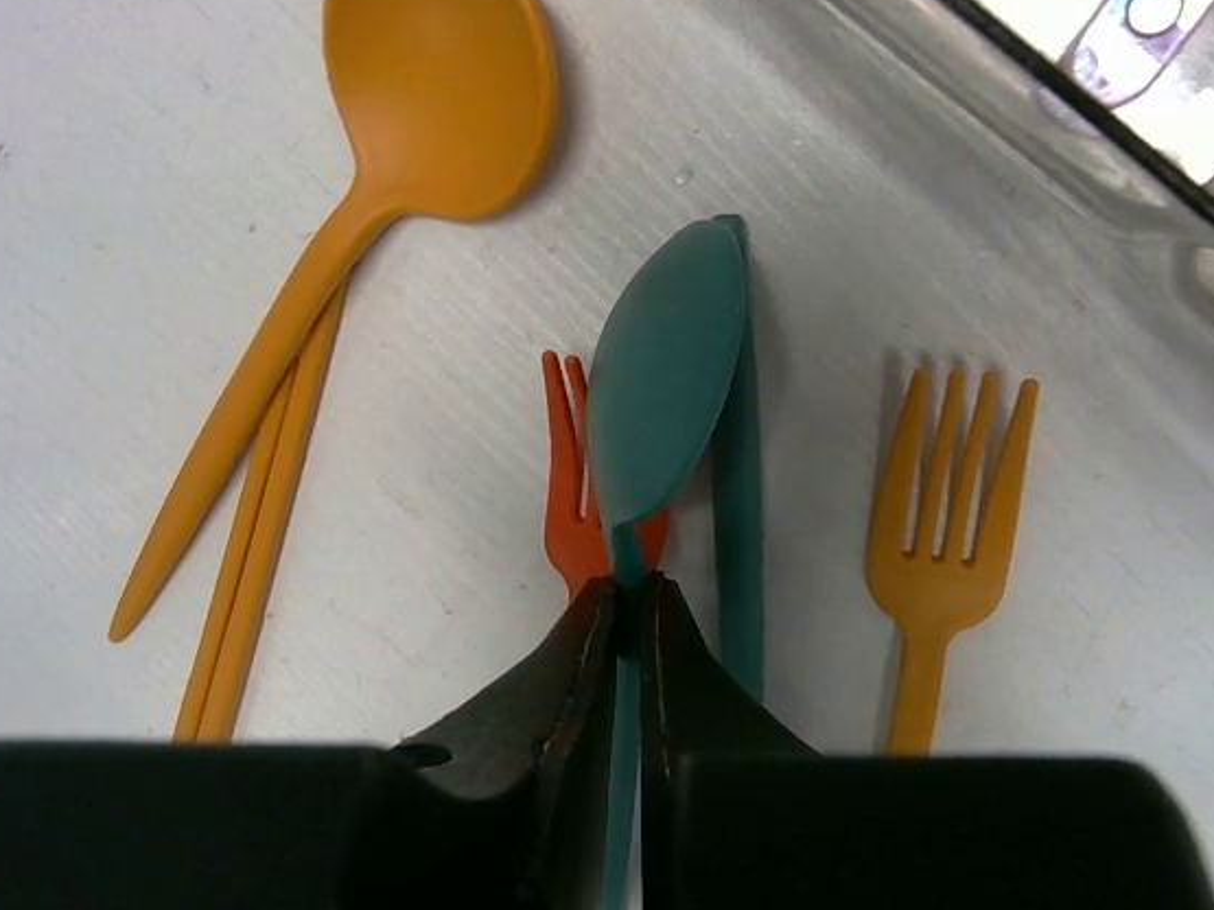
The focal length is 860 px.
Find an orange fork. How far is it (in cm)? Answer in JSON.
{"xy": [948, 517], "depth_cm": 14.1}
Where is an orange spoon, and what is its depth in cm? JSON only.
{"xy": [418, 88], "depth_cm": 13.0}
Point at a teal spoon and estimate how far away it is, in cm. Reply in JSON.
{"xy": [666, 370], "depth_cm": 11.9}
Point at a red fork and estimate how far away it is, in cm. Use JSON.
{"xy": [563, 521], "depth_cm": 15.8}
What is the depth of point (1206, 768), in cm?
14.5
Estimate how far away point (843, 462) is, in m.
0.143
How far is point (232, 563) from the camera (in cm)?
18.1
